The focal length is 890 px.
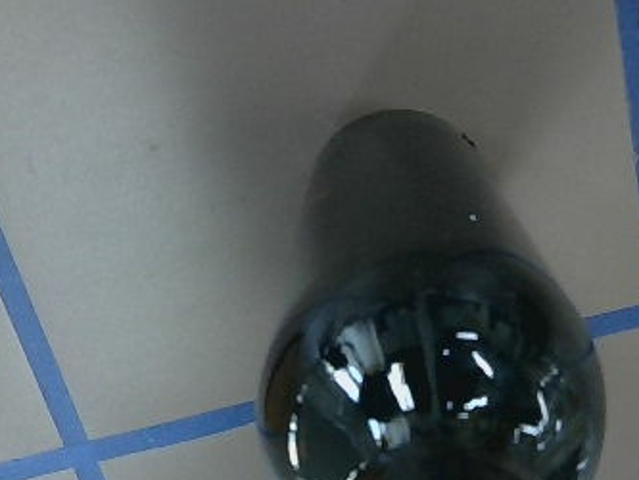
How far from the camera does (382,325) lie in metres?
0.17

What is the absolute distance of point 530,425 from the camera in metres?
0.16

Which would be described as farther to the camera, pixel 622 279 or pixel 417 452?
pixel 622 279

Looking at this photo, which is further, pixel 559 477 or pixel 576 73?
pixel 576 73

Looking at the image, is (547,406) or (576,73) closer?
(547,406)

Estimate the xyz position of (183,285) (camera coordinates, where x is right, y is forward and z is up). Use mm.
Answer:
(-51, 339, -17)

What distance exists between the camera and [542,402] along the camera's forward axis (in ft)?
0.54

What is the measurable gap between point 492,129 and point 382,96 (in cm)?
4.1

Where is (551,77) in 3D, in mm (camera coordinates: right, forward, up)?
(83, 312, 58)

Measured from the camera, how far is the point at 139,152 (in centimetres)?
32.2

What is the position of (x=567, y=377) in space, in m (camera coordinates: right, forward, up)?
(0.048, 0.169, -0.026)

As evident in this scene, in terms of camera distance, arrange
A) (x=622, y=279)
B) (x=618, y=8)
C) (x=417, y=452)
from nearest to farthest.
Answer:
(x=417, y=452), (x=618, y=8), (x=622, y=279)

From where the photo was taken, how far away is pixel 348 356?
6.72 inches

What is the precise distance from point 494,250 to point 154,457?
221 millimetres

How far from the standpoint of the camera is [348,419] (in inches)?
6.58

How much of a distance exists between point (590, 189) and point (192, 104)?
148mm

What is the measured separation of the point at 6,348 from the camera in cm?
34.7

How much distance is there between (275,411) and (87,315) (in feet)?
0.59

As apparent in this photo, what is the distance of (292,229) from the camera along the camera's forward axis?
0.33m

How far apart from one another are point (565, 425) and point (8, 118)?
0.23 m

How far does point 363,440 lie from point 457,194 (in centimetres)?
8.7

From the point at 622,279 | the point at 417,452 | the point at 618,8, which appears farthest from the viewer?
the point at 622,279

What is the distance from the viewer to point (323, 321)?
179 mm
